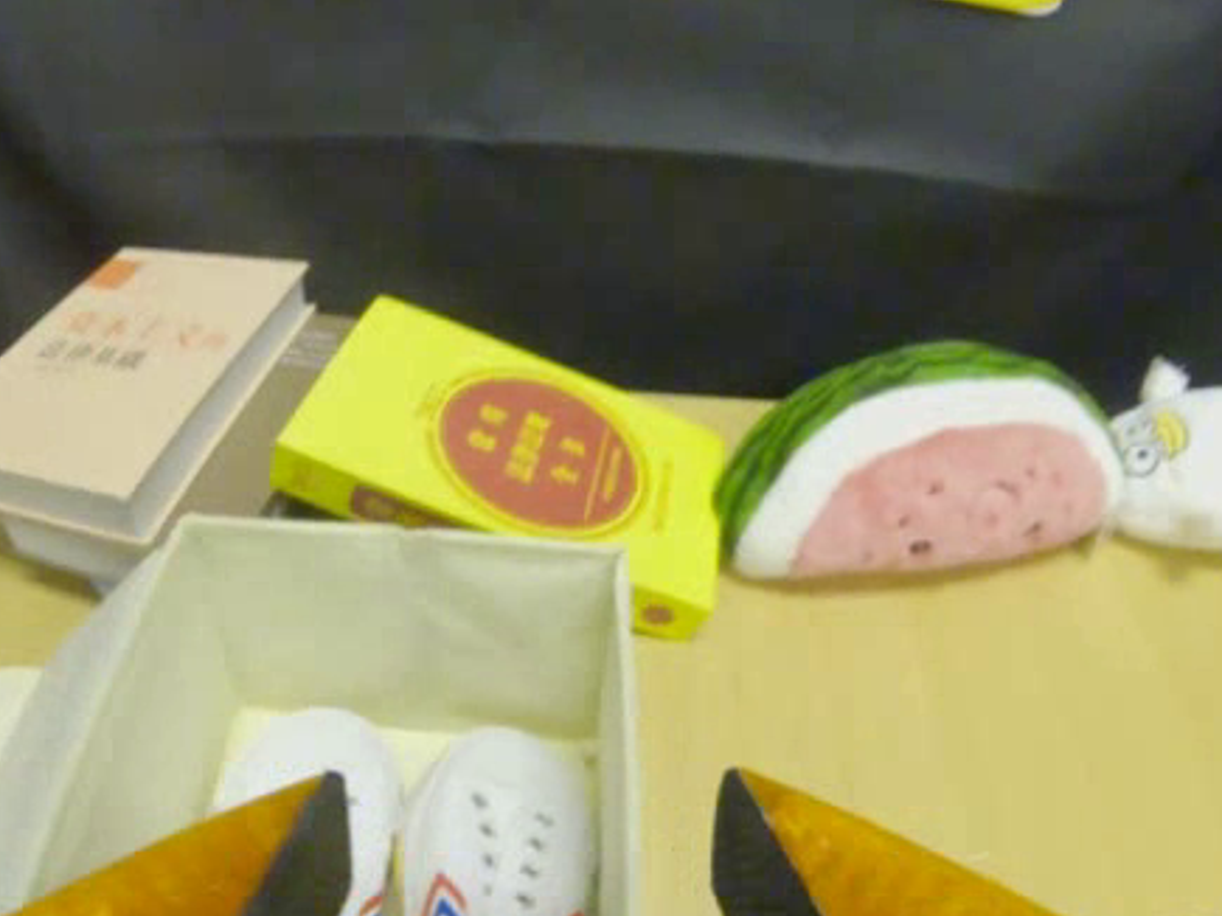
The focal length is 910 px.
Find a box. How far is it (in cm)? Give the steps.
Pixel: (445, 431)
Endpoints: (313, 387), (717, 541)
Apparent size = √((717 − 313)² + (541 − 387)²) = 432 px
Actual size ≈ 25.0 cm
Depth = focal length × actual size ÷ apparent size = 910 × 25.0 ÷ 432 = 52.7 cm
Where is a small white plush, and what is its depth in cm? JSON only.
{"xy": [1220, 495], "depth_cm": 51.4}
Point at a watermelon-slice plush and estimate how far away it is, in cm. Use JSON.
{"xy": [934, 459], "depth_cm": 49.9}
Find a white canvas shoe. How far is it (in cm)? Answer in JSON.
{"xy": [495, 824], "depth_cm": 32.9}
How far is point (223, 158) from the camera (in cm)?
64.8
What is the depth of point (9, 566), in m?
0.488
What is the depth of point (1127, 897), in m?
0.323
